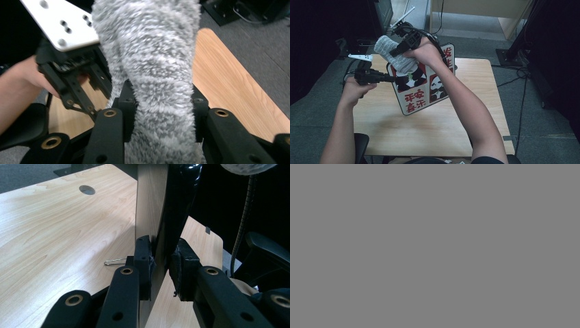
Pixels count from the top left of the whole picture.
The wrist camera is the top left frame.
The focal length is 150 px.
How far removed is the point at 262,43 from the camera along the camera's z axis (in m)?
1.190

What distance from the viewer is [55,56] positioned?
15.7 centimetres

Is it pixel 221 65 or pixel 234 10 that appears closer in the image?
pixel 221 65

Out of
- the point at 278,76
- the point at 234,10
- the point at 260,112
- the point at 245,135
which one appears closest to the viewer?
the point at 245,135

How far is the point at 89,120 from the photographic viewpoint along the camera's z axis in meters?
0.426

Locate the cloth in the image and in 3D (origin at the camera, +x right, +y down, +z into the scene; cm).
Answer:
(157, 68), at (0.7, -0.7, 7.6)

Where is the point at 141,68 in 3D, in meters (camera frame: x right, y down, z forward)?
(-0.002, -0.007, 0.078)

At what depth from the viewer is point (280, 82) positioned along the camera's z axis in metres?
1.039

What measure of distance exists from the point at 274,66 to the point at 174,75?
139.7cm

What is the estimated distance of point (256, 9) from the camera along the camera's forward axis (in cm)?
128.4

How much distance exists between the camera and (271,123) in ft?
1.198

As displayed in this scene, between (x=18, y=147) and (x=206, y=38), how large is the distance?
1.410 m

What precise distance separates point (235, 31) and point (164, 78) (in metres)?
1.494

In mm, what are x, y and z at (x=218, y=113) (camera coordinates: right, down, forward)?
(36, 16, 73)

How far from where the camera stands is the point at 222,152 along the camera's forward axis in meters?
0.053

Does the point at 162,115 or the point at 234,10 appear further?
the point at 234,10

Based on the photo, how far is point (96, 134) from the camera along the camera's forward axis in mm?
58

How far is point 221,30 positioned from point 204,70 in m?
1.062
